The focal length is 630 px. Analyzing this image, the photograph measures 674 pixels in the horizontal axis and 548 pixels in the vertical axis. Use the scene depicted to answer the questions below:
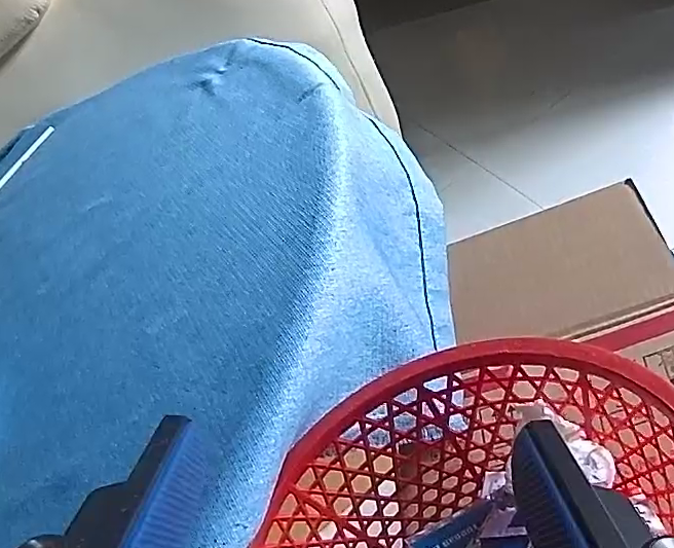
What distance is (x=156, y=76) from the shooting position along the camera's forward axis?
2.372 feet

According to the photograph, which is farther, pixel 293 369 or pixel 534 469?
pixel 293 369

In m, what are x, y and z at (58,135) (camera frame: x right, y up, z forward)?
(-0.382, 0.187, 0.788)

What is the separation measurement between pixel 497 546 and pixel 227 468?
0.139m

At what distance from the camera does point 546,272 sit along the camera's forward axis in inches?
18.72

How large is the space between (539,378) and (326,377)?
107mm

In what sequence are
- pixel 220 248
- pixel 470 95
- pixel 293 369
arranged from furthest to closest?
pixel 470 95 > pixel 220 248 > pixel 293 369

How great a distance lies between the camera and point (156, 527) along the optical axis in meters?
0.091

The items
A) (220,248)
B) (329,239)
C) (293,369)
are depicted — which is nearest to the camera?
(293,369)

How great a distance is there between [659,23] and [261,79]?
3.942 ft

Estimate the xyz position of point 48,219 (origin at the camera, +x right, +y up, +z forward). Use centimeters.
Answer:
(-29.3, 5.4, 59.4)

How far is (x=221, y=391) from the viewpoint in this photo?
30.8cm

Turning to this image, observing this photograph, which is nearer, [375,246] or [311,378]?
[311,378]

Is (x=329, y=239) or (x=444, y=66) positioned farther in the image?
(x=444, y=66)

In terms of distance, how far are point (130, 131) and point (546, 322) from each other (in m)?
0.459

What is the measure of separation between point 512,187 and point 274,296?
964mm

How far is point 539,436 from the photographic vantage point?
10.8 cm

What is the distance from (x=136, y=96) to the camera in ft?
2.343

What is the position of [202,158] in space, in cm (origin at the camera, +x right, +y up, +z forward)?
(-10.8, 9.2, 49.3)

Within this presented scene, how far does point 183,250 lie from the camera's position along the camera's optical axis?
414 millimetres

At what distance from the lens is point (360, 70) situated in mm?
1076

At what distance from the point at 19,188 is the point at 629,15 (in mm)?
1413

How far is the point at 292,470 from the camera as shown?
305mm
